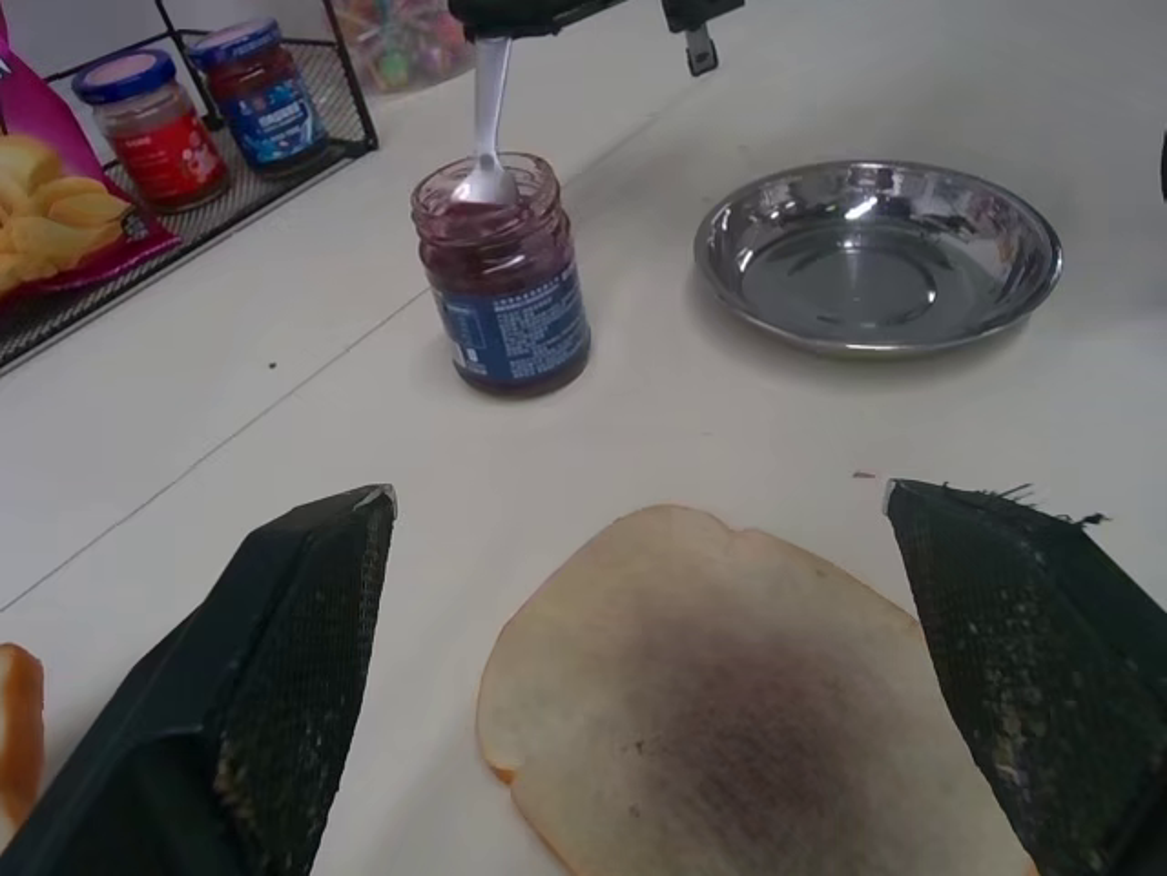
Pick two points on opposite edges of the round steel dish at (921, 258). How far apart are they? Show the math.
Actual size ≈ 13.8 cm
Opposite edges: (697, 258), (1062, 258)
Apparent size = 1062 - 697 = 365 px
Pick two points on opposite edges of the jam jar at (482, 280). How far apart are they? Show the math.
Actual size ≈ 5.3 cm
Opposite edges: (432, 290), (573, 263)
Apparent size = sqrt((573 - 432)^2 + (290 - 263)^2) = 144 px
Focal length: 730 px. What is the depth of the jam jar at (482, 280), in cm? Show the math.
Distance from the camera = focal length * actual size / apparent size = 730 * 5.3 / 144 = 26.9 cm
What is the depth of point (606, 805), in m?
0.169
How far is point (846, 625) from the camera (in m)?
0.190
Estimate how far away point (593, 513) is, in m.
0.248
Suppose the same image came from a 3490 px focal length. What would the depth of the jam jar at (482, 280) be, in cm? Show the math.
Distance from the camera = focal length * actual size / apparent size = 3490 * 5.3 / 144 = 128.5 cm
